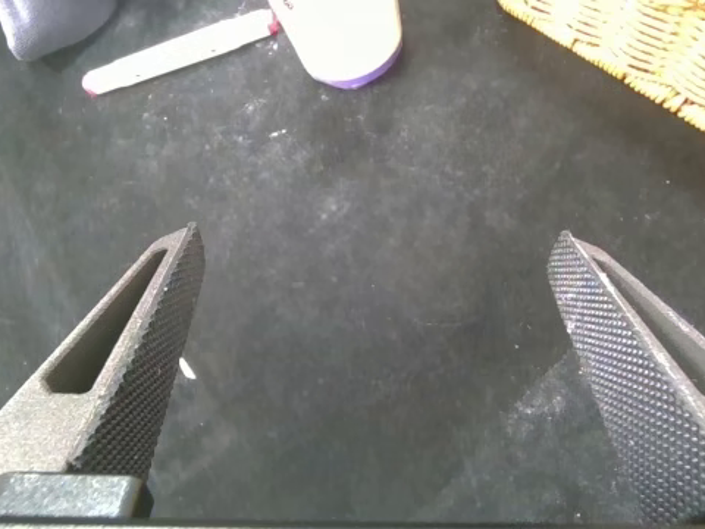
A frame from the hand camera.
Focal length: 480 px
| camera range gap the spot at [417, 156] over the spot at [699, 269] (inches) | 2.2 |
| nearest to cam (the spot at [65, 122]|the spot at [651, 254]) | spot at [651, 254] |
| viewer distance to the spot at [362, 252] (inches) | 10.1 |
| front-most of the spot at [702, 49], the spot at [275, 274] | spot at [702, 49] |
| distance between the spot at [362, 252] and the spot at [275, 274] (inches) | 2.0 |
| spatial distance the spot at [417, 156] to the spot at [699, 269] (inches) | 5.5 |
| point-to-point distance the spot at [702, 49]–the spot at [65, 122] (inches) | 15.6 |
